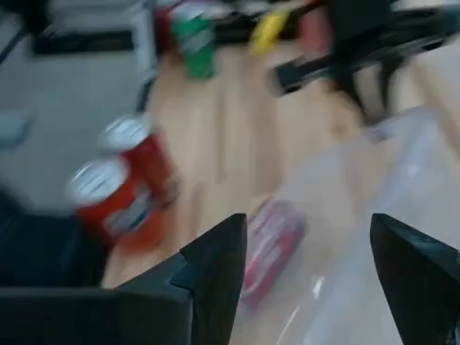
> How far across, left or right, is the toppled red can seen at 277,223 from the jaws? Give it in cm.
1.2 to the left
> how far do the fingers have to go forward to get to the toppled red can seen at 277,223
Give it in cm. Number only.
26.4
